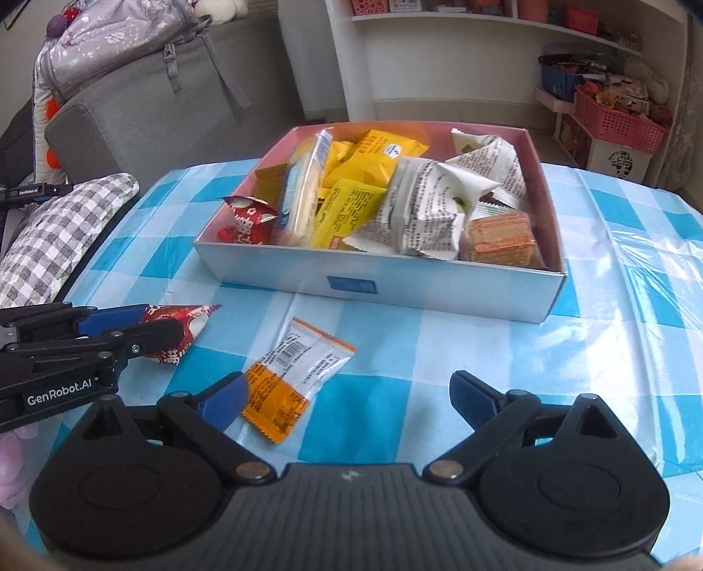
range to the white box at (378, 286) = 20.0 cm.
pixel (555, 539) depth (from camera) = 3.2 cm.
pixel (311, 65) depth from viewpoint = 94.2 cm.
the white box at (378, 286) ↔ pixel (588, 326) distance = 14.6 cm.
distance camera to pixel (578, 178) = 27.3 cm.
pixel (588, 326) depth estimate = 17.5 cm.
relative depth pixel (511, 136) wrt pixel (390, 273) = 7.5 cm.
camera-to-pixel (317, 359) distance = 19.7 cm.
